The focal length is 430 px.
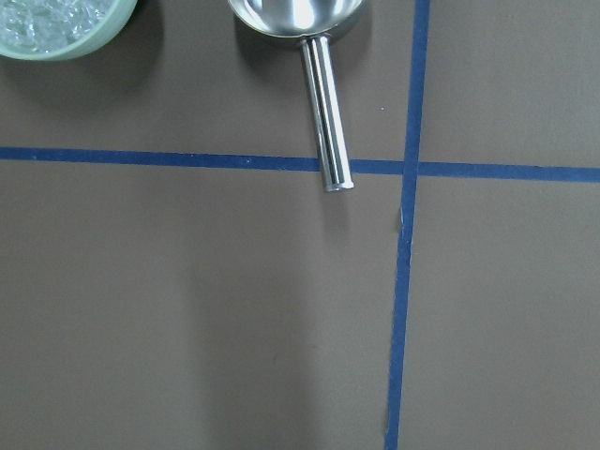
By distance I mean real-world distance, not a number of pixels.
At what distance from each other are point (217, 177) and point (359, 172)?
10.6 cm

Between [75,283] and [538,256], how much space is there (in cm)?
35.1

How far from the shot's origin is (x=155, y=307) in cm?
34.0

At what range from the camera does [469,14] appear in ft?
0.967

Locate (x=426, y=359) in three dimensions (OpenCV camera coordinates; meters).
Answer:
(0.093, 0.101, 0.323)

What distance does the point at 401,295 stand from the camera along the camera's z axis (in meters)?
0.320

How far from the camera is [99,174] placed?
333 mm

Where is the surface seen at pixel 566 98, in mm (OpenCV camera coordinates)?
(181, -85, 294)

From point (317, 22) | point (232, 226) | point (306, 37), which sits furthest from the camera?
point (232, 226)

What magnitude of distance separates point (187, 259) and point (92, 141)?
0.116 meters

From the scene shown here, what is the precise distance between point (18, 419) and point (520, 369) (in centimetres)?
40.6

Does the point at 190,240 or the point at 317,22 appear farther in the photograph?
the point at 190,240

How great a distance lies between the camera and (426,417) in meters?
0.328

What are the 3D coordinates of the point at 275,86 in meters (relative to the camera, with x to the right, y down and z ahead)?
(-0.019, -0.099, 0.313)

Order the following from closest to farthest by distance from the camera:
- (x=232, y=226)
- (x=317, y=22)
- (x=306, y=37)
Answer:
1. (x=306, y=37)
2. (x=317, y=22)
3. (x=232, y=226)

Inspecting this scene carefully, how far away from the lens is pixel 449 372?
12.69 inches

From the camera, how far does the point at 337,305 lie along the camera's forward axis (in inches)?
12.81

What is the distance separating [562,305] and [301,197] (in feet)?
0.663

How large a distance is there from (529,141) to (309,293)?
0.189 meters

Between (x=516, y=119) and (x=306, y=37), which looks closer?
(x=306, y=37)

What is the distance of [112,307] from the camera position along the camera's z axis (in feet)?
1.127

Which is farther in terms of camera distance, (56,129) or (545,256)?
(56,129)

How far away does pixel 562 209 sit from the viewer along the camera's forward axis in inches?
11.90
